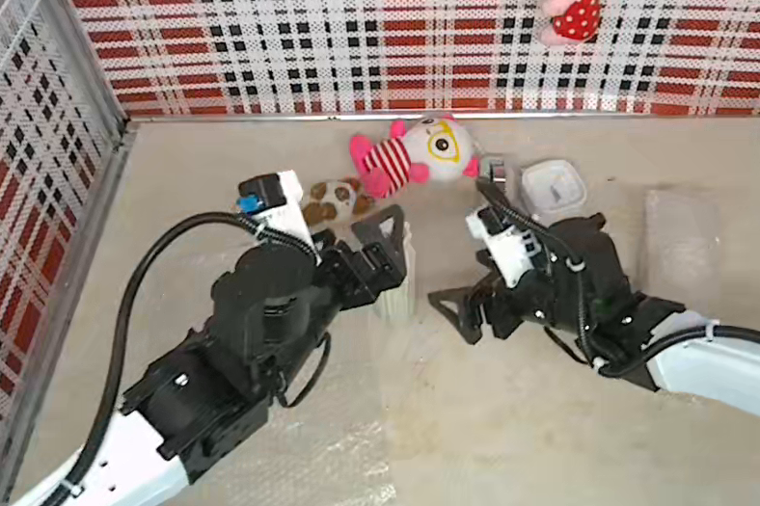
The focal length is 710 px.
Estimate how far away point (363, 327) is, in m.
0.98
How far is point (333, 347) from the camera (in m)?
0.64
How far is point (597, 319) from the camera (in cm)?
68.7
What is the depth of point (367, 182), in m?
1.10
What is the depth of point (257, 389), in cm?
53.2
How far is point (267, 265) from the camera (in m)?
0.52
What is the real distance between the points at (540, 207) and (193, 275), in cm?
52.5
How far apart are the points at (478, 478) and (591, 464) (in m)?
0.14
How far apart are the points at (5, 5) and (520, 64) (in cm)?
77.2
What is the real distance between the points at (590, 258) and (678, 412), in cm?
38.0
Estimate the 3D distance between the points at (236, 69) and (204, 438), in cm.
83.3
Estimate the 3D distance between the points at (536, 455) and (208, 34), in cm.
80.9
